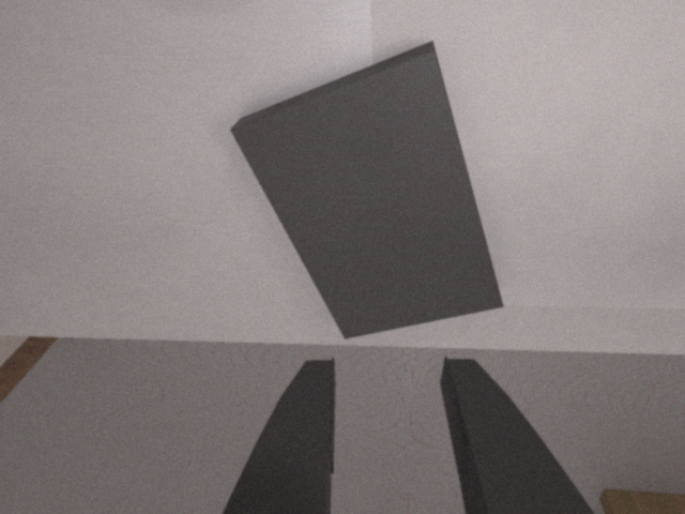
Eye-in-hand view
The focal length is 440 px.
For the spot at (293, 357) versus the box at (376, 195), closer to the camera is the box at (376, 195).
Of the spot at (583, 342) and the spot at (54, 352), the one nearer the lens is the spot at (583, 342).
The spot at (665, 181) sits 25.0 cm from the camera.
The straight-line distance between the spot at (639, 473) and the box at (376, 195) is 212.8 cm.
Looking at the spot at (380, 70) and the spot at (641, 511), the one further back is the spot at (641, 511).
